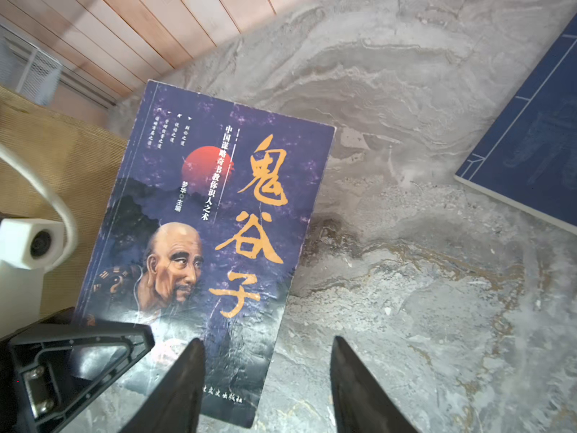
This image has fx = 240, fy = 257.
To protect a centred gripper from the navy book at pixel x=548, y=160, on which side should a bumper pad go, right or left?
A. left
B. right
B
After a left-right mirror of this image, would the part of the cover at pixel x=194, y=260 sit in the left or right half?
A. left
B. right
B
